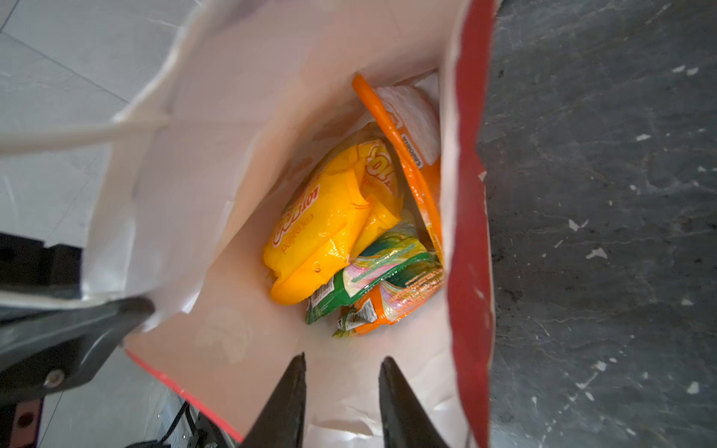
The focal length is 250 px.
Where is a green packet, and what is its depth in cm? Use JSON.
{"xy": [397, 249], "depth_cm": 18.3}
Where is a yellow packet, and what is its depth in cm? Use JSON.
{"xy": [344, 204], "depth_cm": 16.7}
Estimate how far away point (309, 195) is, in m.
0.185
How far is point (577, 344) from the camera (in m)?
0.179
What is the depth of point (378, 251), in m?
0.188
